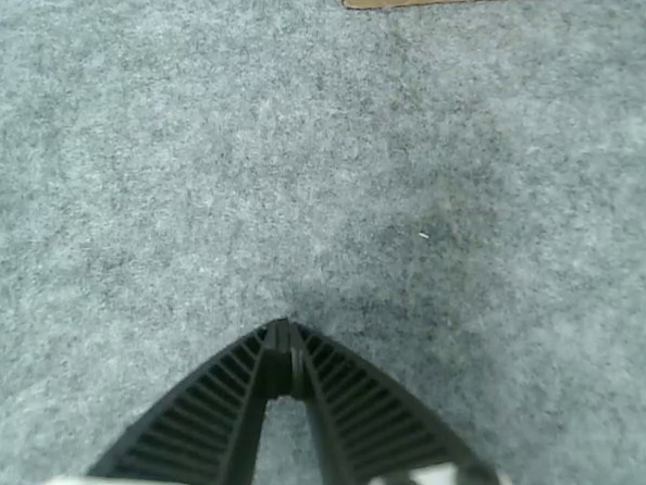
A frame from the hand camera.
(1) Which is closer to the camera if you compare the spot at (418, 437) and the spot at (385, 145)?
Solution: spot at (418, 437)
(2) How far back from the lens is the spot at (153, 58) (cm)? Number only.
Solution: 19
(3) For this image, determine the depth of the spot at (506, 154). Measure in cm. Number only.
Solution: 18
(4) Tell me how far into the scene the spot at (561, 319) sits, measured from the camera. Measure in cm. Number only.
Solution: 16
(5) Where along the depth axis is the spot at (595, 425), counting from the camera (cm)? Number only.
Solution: 15
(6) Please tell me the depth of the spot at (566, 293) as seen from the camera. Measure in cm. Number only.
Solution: 16
